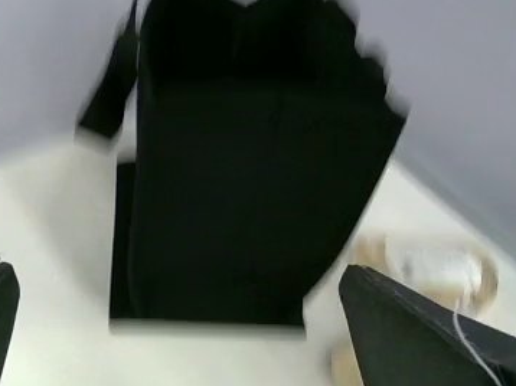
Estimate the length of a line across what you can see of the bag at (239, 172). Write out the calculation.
Actual size ≈ 32.6 cm
Edges: (232, 324), (247, 5)
Size in pixels = √((247 - 232)² + (324 - 5)²) = 319 px
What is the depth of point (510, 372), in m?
0.078
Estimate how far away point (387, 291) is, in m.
0.121
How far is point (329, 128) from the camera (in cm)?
43.8
